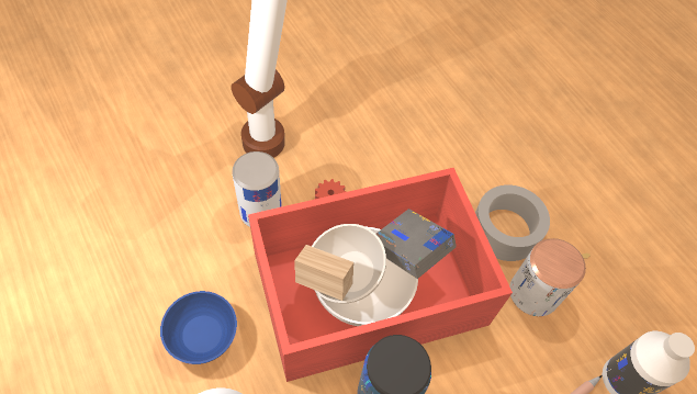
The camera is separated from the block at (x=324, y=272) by seventy-eight centimetres.
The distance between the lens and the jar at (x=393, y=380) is seventy-one centimetres.
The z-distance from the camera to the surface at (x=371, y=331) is seventy-six centimetres.
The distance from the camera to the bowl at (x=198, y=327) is eighty-seven centimetres.
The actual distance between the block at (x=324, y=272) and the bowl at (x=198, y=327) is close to twenty-two centimetres.
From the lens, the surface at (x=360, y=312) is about eighty-nine centimetres away.
